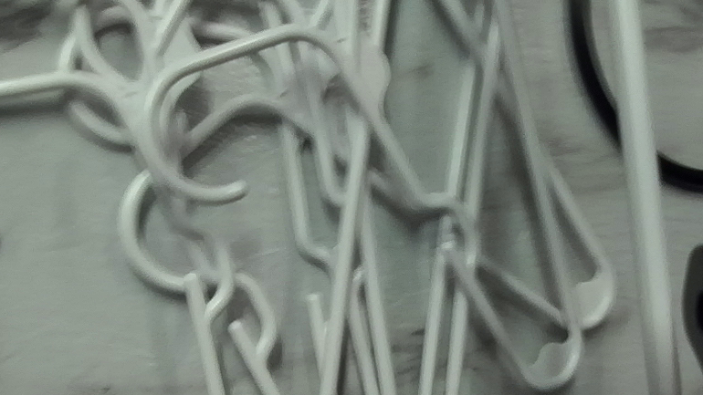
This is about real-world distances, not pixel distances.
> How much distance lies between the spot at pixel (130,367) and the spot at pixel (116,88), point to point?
10.0 cm.
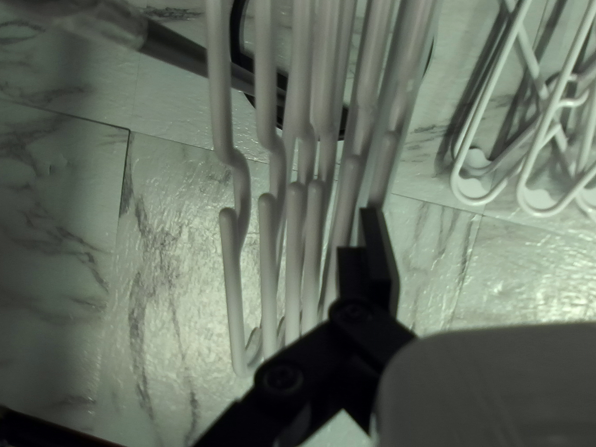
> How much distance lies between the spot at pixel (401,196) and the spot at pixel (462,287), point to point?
8.9 cm.
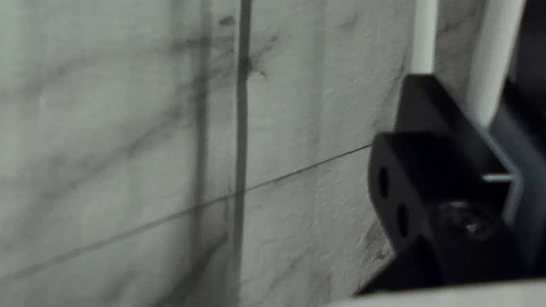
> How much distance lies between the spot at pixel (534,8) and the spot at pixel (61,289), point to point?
66.3 cm.
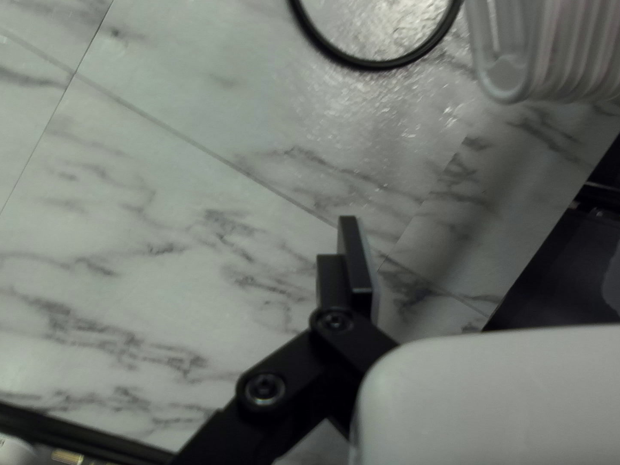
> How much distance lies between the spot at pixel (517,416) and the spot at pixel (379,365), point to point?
2.1 cm.
